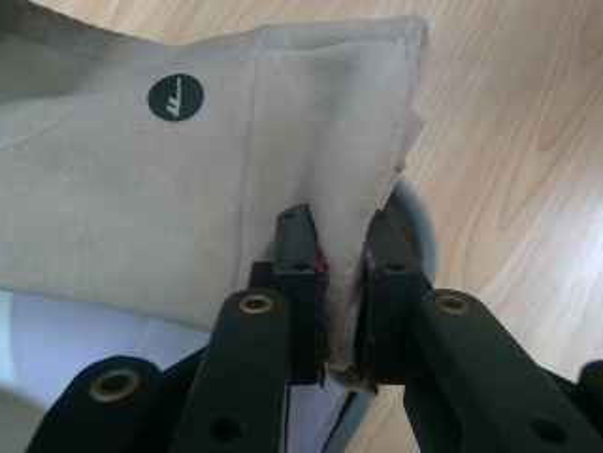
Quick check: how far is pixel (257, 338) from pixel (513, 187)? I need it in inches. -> About 7.8 inches
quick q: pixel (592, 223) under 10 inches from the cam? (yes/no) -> Yes
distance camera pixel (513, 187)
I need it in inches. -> About 8.5 inches
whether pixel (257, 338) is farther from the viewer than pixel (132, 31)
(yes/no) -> No
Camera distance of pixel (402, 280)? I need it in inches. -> About 3.0 inches
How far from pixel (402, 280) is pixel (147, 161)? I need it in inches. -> About 3.7 inches
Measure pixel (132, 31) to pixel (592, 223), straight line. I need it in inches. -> About 13.6 inches
